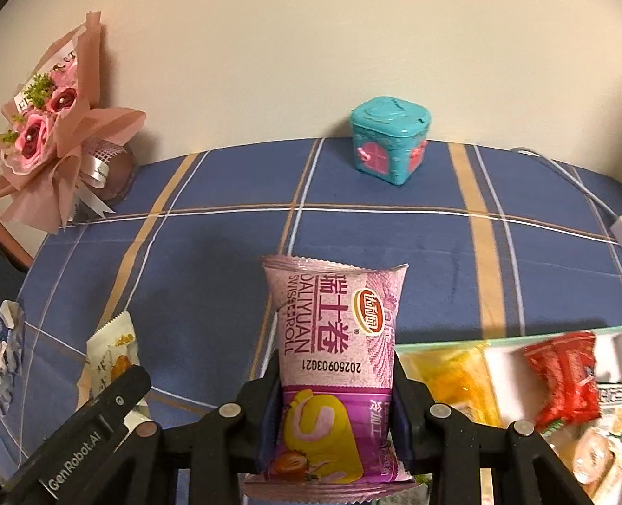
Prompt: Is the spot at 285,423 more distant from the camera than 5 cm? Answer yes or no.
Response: yes

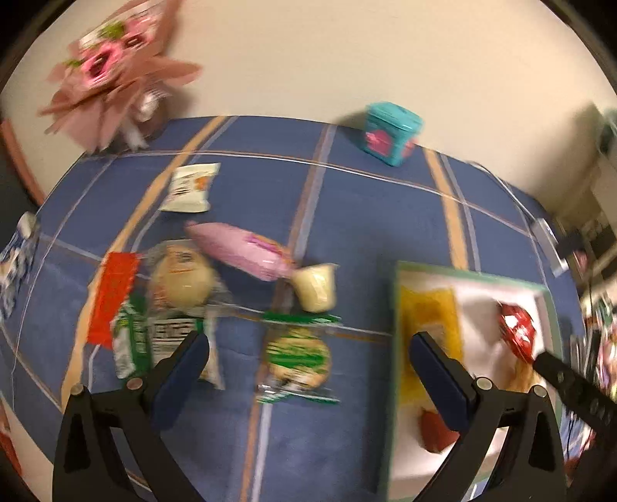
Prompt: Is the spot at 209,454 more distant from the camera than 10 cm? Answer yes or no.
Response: yes

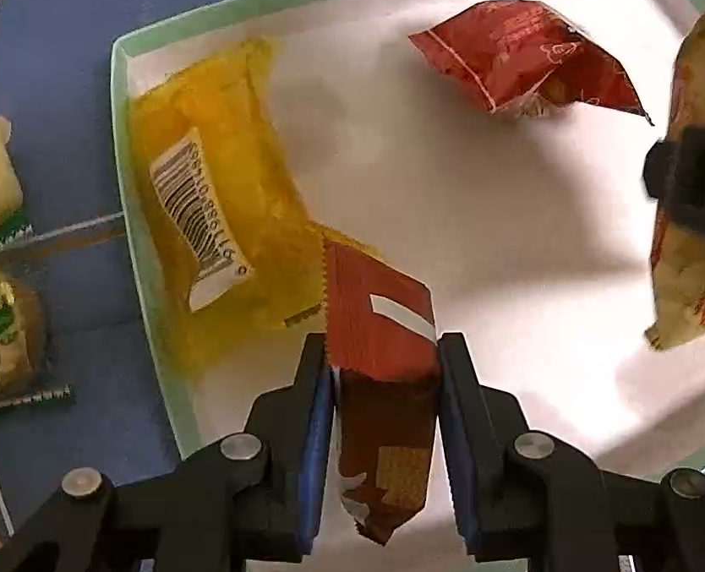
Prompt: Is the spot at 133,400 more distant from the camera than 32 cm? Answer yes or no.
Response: no

